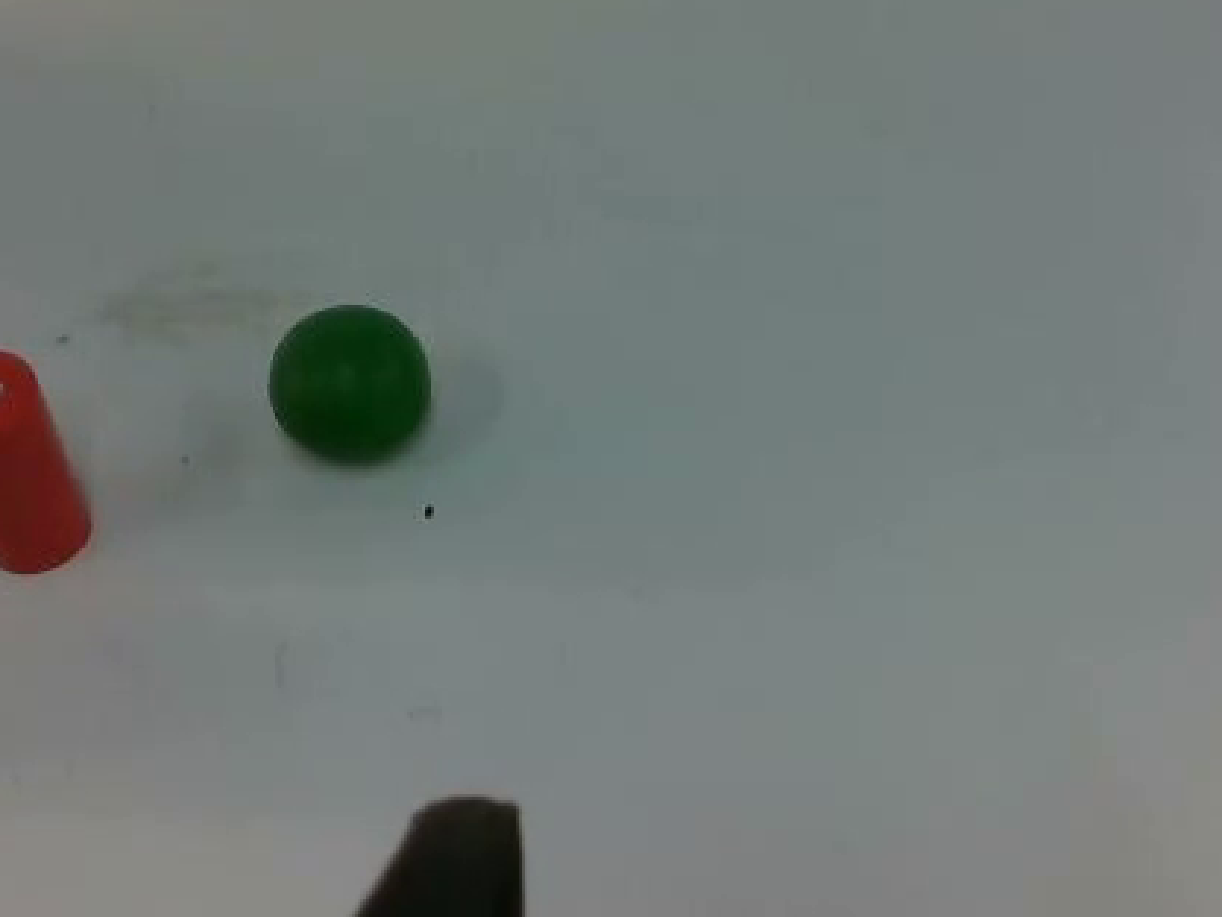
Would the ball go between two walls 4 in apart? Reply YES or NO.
YES
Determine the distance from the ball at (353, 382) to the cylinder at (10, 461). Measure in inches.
3.5
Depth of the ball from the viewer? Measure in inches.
18.6
